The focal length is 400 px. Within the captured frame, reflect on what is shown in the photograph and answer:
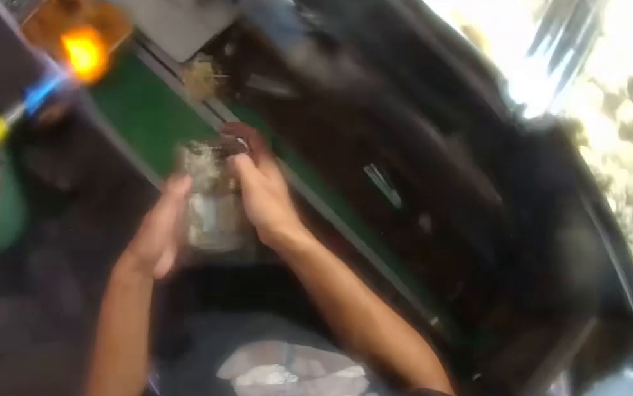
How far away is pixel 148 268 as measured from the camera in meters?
0.423

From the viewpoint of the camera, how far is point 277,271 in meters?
0.577

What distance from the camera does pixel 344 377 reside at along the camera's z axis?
1.127 feet

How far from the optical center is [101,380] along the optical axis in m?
0.365

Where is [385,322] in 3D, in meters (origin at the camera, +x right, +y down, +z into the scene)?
(0.081, 0.137, 0.423)

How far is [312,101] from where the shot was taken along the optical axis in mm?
600

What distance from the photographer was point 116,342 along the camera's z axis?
0.386m

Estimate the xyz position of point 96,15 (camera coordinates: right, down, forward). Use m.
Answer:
(-0.358, -0.310, 0.536)

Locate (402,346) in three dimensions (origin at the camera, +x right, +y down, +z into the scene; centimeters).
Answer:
(10.2, 16.4, 41.5)

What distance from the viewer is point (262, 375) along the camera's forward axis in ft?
1.232

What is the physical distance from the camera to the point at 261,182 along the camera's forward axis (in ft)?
1.380

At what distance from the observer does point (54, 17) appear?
0.552 m
